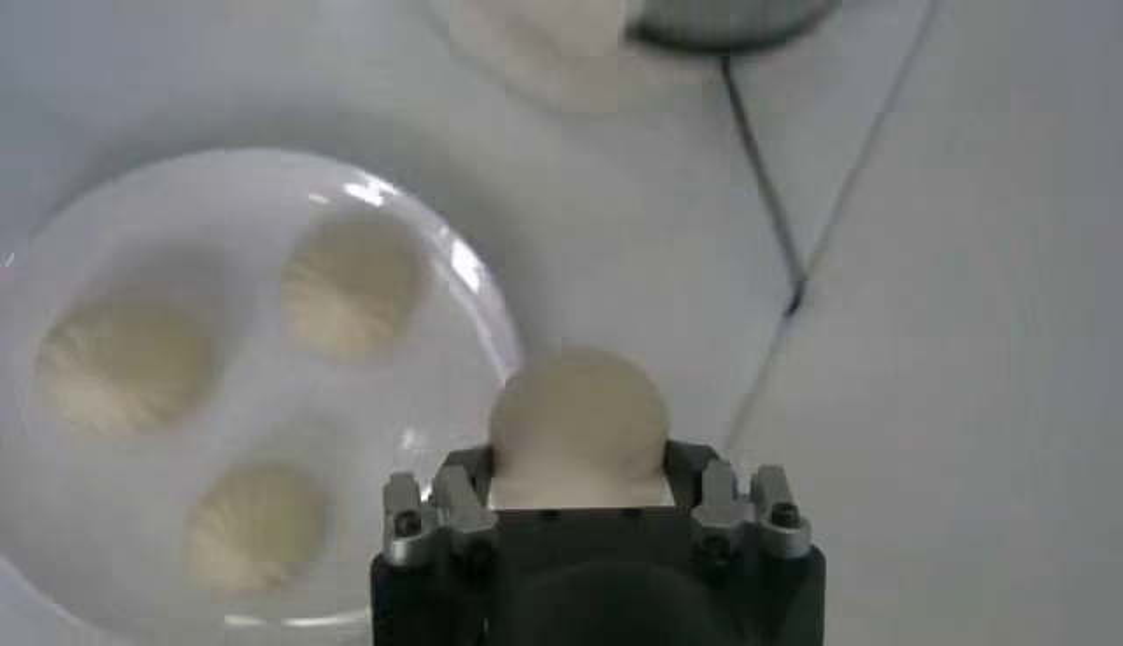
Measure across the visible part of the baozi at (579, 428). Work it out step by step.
Physical size ≈ 7.3 cm
Edge pixels: (490, 428), (669, 428)
Apparent size = 669 - 490 = 179 px
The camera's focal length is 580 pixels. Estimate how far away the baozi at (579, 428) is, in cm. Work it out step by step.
Depth = focal length · physical size / apparent size = 580 · 7.3 / 179 = 23.7 cm
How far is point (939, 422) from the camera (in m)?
0.574
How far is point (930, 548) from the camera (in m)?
0.588
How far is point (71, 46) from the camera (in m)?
0.325
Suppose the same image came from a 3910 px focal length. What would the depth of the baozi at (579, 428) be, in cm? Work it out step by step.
Depth = focal length · physical size / apparent size = 3910 · 7.3 / 179 = 159.5 cm
